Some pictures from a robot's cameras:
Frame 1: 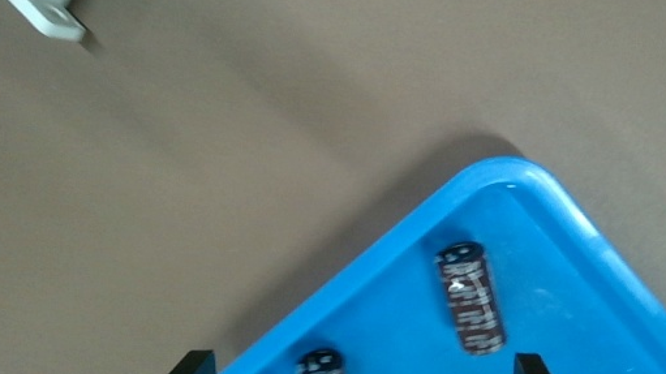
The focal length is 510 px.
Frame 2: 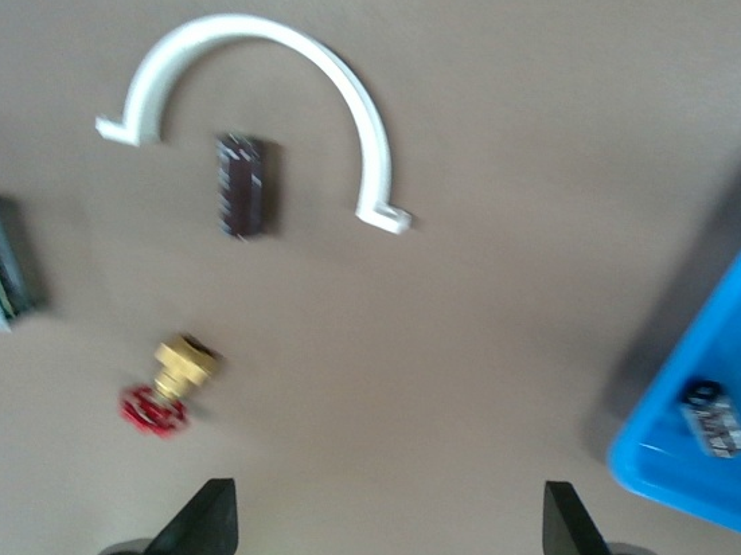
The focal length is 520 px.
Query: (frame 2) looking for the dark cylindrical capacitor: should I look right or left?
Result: left
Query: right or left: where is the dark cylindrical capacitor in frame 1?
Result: right
